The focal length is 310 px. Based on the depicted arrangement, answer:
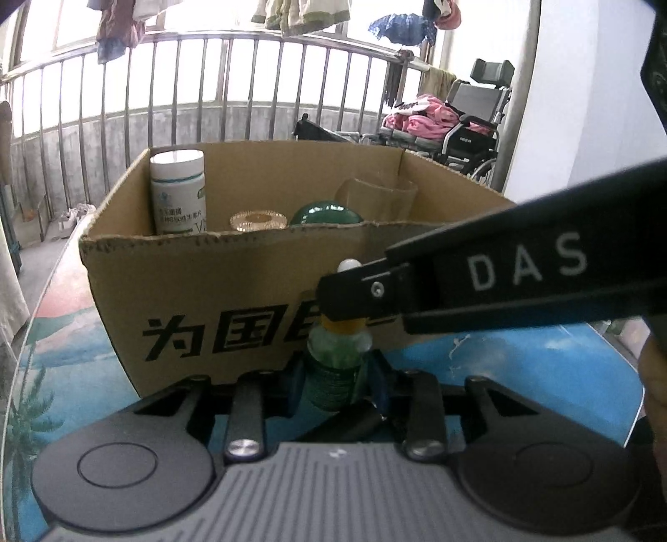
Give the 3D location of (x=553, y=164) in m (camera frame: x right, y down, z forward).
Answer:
(0.839, -0.472, 0.933)

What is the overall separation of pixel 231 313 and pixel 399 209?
0.818ft

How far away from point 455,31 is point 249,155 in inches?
95.99

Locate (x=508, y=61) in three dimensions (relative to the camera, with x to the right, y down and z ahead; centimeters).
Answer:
(100.0, -131.2, 126.9)

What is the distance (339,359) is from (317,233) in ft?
0.192

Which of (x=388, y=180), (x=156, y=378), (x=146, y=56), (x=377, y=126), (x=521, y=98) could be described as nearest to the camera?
(x=156, y=378)

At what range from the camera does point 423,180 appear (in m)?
0.352

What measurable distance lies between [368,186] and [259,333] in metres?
0.218

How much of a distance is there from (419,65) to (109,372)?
7.797ft

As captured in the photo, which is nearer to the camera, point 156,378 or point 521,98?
point 156,378

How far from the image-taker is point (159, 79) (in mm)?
1267

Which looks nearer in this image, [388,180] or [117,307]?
[117,307]

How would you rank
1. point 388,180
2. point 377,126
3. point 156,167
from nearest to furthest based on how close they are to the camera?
1. point 156,167
2. point 388,180
3. point 377,126

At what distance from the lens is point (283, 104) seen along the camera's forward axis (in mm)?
1676

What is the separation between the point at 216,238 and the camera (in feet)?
0.384

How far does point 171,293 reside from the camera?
124mm

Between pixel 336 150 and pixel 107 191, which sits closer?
pixel 336 150

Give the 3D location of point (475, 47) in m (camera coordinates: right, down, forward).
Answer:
(0.953, -1.658, 1.537)

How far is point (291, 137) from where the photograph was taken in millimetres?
1817

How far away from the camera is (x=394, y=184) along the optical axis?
1.300 ft

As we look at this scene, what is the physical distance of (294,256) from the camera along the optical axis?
137 millimetres

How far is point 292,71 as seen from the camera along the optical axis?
1.557 m

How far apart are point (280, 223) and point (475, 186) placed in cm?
19.8
